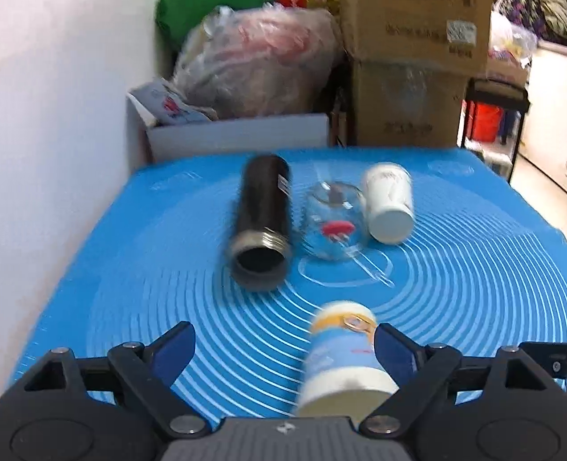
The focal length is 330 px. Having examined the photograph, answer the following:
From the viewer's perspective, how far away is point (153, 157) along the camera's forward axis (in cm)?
64.9

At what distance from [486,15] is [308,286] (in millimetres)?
569

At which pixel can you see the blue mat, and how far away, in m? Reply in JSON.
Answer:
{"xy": [486, 278], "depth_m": 0.305}

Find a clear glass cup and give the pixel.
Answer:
[332, 225]

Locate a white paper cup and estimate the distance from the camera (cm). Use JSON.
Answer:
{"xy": [388, 202], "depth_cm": 34.2}

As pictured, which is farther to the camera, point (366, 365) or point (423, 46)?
point (423, 46)

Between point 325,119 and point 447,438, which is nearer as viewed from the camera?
point 447,438

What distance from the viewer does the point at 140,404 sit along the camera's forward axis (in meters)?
0.064

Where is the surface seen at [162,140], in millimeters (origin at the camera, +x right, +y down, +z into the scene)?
(-244, -183, 623)

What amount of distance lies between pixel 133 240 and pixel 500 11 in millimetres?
2436

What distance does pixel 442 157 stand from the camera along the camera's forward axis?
1.902 feet

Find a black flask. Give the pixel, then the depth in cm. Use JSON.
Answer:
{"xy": [263, 220], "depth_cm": 30.8}

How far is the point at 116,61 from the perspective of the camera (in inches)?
19.75

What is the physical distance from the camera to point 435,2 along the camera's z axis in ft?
1.393

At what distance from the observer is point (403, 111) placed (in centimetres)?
63.0

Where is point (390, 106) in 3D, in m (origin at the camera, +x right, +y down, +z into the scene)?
(0.218, -0.258, 0.628)

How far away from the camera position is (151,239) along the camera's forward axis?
0.399 m

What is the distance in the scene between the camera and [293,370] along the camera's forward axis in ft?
0.785

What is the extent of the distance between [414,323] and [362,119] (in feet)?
1.641

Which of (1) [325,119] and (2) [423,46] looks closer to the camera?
(2) [423,46]

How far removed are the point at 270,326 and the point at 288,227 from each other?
0.096 meters
